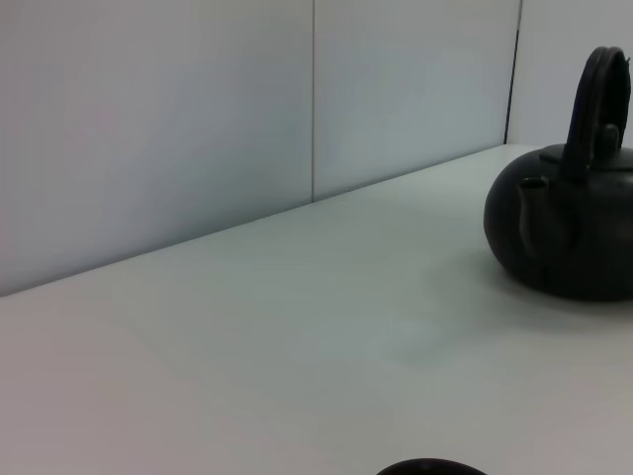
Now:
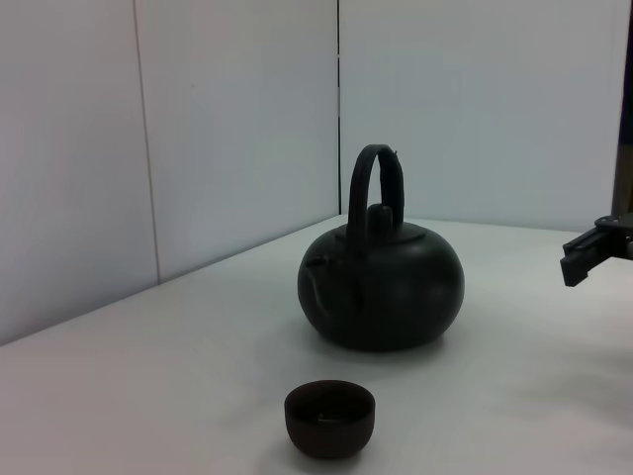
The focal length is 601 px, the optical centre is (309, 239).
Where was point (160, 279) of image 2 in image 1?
[314, 197]
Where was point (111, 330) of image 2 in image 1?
[270, 243]
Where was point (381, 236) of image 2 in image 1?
[604, 160]
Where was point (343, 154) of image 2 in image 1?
[516, 79]
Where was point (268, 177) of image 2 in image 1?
[434, 95]
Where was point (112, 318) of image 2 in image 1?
[269, 231]
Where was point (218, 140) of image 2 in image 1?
[387, 47]
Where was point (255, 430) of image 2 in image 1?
[444, 372]
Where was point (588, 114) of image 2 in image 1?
out of view
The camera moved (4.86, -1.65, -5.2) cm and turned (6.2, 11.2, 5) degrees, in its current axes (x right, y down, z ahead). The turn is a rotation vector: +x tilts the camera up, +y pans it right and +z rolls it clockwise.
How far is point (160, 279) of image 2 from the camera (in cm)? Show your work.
Match in image 1: (314, 197)
Lens distortion: small
With the camera's turn undone = (314, 197) rotated by (-6.2, -11.2, -5) degrees = (194, 267)
Shift in x = 194 - 160 = 34 px
Pixels from centre = 194 - 309 = -115 px
Depth = (focal length * move right - pixels from centre * move ahead) / shift = (601 * 4.86 - (-115) * (-5.2)) / 34 = (2920.86 - 598) / 34 = 2322.86 / 34 = 68.3 cm
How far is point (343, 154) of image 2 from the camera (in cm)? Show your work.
Match in image 1: (516, 79)
Lens distortion: small
With the camera's turn undone = (516, 79) rotated by (-6.2, -11.2, -5) degrees = (377, 141)
Shift in x = 377 - 343 = 34 px
Pixels from centre = 377 - 309 = 68 px
Depth = (focal length * move right - pixels from centre * move ahead) / shift = (601 * 4.86 - 68 * (-5.2)) / 34 = (2920.86 - (-353.6)) / 34 = 3274.46 / 34 = 96.3 cm
